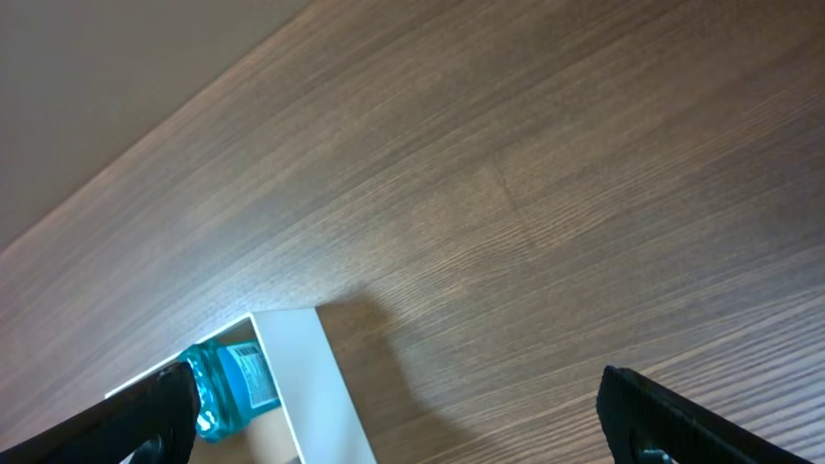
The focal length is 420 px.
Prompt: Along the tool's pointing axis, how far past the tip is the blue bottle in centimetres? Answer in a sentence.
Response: The forward distance from the fingertips along the gripper's axis to the blue bottle is 18.9 cm.

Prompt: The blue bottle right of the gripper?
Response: No

